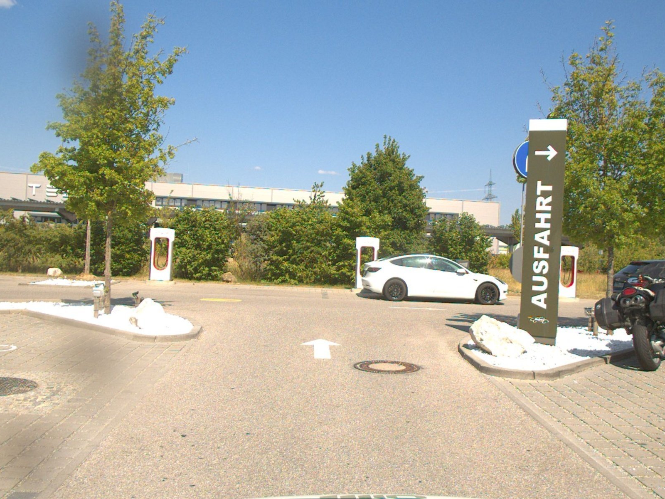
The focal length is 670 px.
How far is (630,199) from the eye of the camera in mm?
10371

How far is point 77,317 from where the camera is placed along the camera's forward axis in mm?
11039

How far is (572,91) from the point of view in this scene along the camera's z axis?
36.7ft

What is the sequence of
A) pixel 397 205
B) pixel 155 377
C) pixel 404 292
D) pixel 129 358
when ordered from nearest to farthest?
1. pixel 155 377
2. pixel 129 358
3. pixel 404 292
4. pixel 397 205

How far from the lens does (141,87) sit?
10814 millimetres

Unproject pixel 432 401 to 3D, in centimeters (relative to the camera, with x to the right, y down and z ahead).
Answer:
(95, 137, 634)

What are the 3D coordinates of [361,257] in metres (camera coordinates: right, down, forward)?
(1.00, 0.27, 23.09)

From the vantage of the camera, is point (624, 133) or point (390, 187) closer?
point (624, 133)

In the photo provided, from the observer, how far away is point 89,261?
22.8 metres

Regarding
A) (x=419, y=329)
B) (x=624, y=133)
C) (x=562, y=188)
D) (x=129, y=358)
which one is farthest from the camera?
(x=419, y=329)

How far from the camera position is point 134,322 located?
10.1 m

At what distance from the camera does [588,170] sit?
10.6 m

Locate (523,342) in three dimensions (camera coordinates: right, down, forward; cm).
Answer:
(244, 113, 859)

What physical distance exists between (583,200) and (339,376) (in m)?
5.49

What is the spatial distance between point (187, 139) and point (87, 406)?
20.5 feet

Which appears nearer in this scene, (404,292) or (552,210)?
(552,210)

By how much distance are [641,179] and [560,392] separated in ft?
15.9

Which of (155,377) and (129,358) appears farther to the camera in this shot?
(129,358)

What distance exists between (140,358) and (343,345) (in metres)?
2.74

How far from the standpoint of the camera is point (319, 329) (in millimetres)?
10884

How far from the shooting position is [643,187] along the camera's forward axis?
1066 cm

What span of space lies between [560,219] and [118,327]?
24.0ft

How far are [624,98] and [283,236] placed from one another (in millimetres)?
15317
